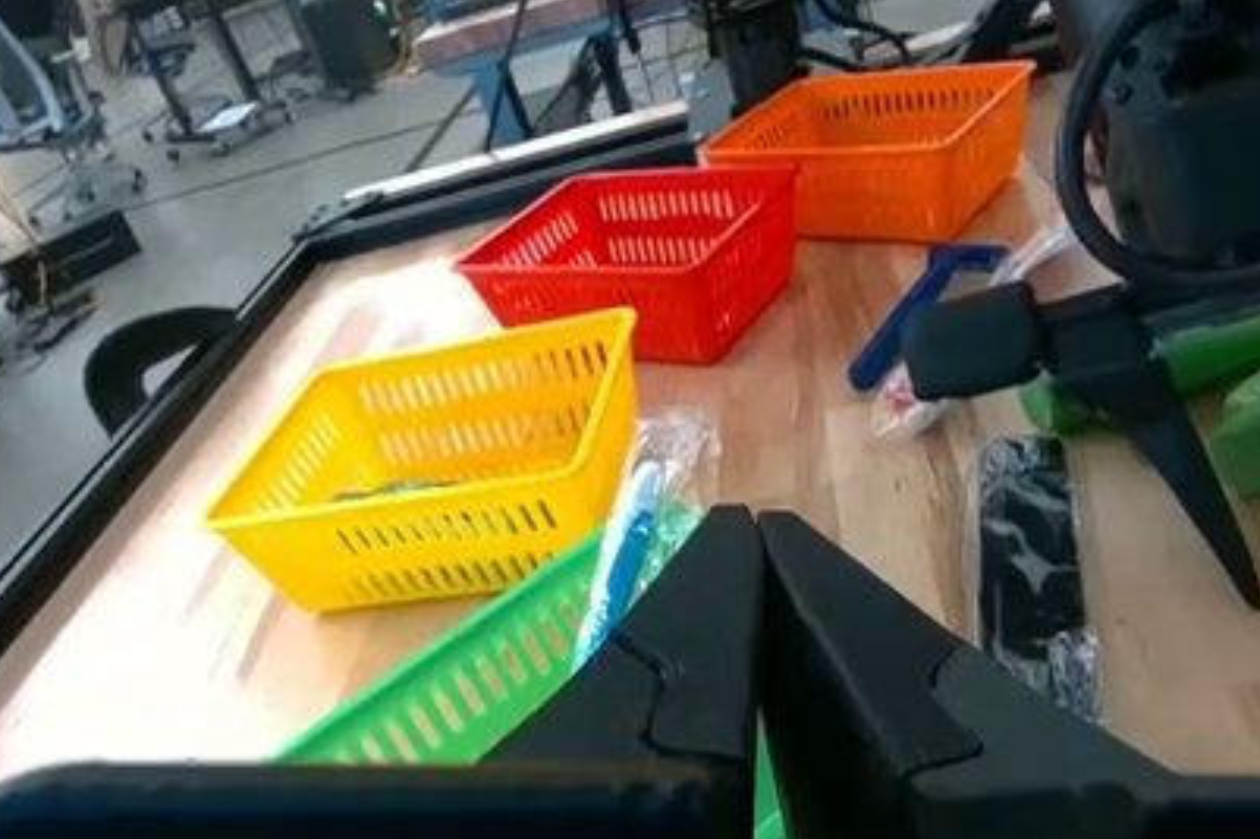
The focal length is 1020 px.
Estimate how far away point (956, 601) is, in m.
0.306
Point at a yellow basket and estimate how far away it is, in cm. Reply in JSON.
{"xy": [378, 501], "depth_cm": 34.4}
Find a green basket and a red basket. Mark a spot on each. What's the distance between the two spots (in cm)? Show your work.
Green basket: pixel (447, 705), depth ~ 26.5 cm
Red basket: pixel (664, 243), depth ~ 55.7 cm
Offset across the image ~ 17.4 cm
Depth offset = 55.7 - 26.5 = 29.2 cm
Total distance = sqrt(offset across the image**2 + depth offset**2) = sqrt(17.4**2 + 29.2**2) = 34.0 cm
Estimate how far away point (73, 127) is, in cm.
376.2
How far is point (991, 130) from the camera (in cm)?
50.4
